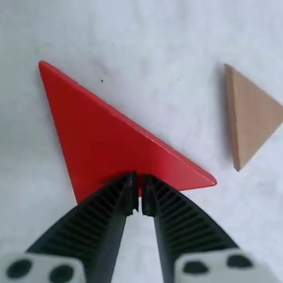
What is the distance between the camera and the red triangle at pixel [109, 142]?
The camera is 11.7 centimetres from the red triangle at pixel [109, 142].

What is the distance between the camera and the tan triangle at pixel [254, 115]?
The camera is 10.9 centimetres from the tan triangle at pixel [254, 115].

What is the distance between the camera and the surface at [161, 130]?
The camera is 12.2 centimetres from the surface at [161, 130].

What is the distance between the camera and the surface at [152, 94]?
The camera is 11.8 centimetres from the surface at [152, 94].

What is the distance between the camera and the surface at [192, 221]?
The camera is 9.2 centimetres from the surface at [192, 221].

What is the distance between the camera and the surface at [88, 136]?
The camera is 11.6 centimetres from the surface at [88, 136].

